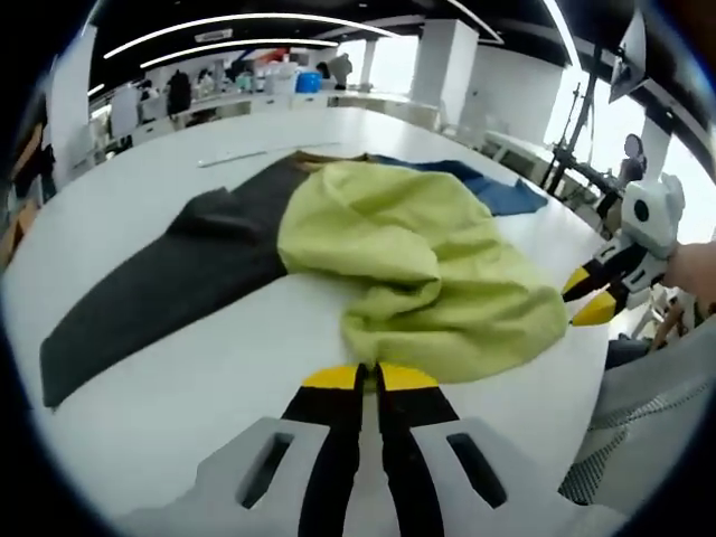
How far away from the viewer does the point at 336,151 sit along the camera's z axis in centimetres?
39.8

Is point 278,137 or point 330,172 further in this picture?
point 278,137

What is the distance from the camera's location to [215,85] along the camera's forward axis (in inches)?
126.64

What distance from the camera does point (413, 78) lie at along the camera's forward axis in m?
3.505

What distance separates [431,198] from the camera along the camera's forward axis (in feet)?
0.713

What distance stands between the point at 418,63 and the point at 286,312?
16.373 ft

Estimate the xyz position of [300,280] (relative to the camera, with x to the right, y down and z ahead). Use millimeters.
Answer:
(-49, 13, 169)

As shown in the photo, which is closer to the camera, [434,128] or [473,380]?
[473,380]

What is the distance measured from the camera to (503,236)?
10.31 inches

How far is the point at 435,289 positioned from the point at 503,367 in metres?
0.076

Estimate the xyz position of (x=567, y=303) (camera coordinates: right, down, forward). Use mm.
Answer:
(216, 45, 186)

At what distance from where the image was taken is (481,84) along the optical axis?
10.963ft

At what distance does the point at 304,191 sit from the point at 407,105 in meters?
3.209

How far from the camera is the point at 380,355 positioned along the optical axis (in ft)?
0.402

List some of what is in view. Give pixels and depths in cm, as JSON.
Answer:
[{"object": "yellow-green garment", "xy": [425, 263], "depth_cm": 15.1}, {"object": "white table", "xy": [201, 380], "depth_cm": 10.0}, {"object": "dark grey garment", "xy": [168, 280], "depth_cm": 14.2}]

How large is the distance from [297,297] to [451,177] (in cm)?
18.4

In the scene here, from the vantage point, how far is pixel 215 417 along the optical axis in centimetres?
8.7

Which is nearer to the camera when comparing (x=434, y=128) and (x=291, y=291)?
(x=291, y=291)
